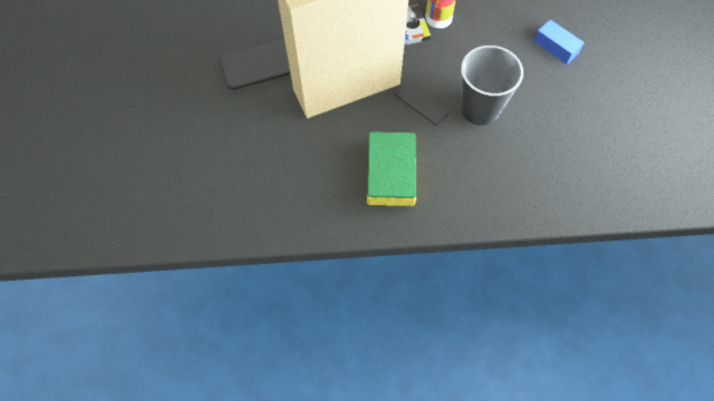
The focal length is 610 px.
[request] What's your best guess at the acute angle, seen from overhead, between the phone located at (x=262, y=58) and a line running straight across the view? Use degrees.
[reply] 18 degrees
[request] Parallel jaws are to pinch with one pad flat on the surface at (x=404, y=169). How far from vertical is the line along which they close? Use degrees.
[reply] 0 degrees
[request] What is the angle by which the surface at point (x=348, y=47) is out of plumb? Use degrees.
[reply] 0 degrees
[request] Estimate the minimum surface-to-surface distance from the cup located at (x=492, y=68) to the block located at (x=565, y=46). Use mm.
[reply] 124mm
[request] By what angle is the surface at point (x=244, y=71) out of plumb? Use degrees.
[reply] 90 degrees
